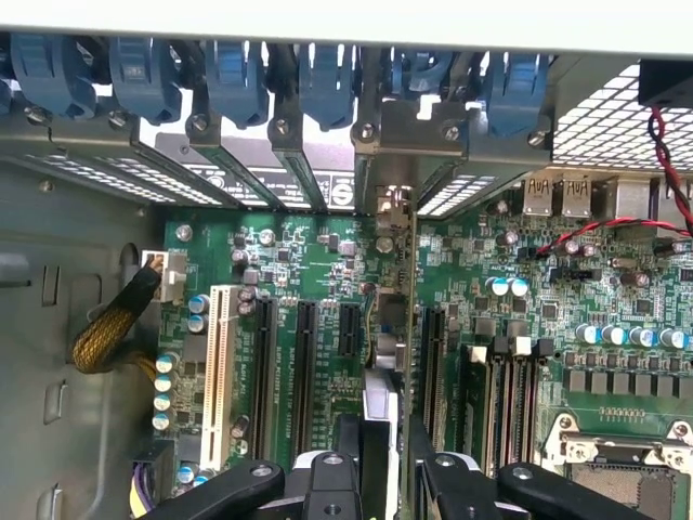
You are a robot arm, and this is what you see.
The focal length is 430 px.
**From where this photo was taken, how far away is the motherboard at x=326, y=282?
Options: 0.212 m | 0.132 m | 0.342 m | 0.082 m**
0.212 m

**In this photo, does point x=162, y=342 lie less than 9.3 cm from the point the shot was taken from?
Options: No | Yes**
No

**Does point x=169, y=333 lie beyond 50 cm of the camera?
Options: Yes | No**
No

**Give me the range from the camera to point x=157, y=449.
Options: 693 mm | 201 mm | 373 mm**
201 mm

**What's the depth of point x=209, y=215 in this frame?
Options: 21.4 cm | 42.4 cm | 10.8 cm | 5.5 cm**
21.4 cm

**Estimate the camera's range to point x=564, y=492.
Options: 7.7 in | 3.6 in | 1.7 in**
3.6 in

